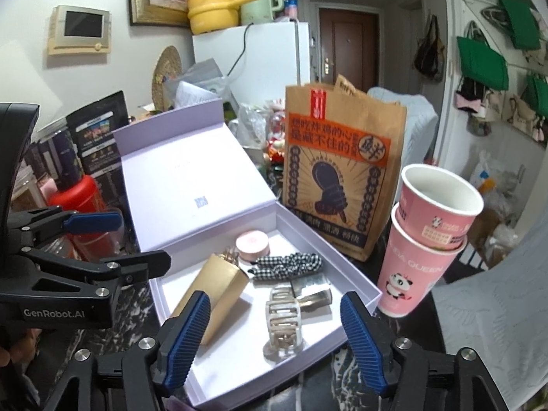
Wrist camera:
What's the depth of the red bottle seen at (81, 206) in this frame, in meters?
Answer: approximately 0.299 m
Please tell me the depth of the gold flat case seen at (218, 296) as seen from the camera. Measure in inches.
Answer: approximately 9.9 in
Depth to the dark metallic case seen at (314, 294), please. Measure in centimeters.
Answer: approximately 28.1 cm
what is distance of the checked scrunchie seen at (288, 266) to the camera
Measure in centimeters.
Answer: approximately 32.8 cm
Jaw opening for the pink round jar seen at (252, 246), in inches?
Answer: approximately 2.0 in
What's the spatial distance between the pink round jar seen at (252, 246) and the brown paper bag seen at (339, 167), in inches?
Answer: approximately 6.7 in
